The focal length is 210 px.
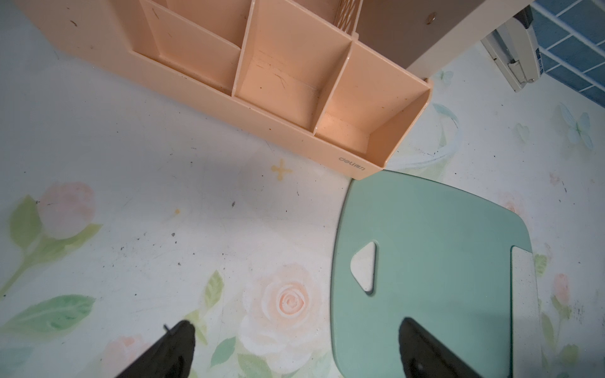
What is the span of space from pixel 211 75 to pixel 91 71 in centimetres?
10.9

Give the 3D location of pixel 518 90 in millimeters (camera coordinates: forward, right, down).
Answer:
(398, 414, -188)

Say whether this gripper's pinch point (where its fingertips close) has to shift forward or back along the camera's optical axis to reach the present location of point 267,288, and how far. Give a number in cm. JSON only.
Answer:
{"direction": "forward", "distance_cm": 12.4}

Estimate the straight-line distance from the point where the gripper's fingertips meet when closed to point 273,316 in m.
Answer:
0.140

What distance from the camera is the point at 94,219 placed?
0.185 meters

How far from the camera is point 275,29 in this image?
17.9 cm

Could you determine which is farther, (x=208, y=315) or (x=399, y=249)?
(x=399, y=249)

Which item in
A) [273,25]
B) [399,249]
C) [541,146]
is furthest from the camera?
[541,146]

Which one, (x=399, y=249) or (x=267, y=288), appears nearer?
(x=267, y=288)

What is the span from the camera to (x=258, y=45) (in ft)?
0.645

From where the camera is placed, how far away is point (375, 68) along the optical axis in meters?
0.184

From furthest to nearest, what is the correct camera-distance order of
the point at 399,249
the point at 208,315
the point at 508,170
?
the point at 508,170 → the point at 399,249 → the point at 208,315

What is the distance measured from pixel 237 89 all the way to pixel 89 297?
206 millimetres

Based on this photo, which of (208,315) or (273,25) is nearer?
(273,25)

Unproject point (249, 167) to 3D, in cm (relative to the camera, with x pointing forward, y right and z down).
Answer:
(23.0, -5.3, -3.0)

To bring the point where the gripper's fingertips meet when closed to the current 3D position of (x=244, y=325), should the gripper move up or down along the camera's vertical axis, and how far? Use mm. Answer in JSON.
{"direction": "down", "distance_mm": 68}

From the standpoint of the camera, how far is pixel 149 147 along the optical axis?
8.06 inches

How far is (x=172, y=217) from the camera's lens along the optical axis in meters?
0.203

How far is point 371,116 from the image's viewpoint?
23.9 centimetres

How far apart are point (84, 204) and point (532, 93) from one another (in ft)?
2.343

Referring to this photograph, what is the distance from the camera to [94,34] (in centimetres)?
15.8

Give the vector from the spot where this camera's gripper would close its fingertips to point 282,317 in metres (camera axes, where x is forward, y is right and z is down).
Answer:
(0.124, -0.016, 0.066)

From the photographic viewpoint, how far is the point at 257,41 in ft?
0.634

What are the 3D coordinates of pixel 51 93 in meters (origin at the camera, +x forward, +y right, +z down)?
(0.188, -0.218, -0.087)

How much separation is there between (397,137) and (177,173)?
8.83 inches

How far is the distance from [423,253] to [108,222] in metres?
0.349

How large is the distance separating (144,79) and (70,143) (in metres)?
0.083
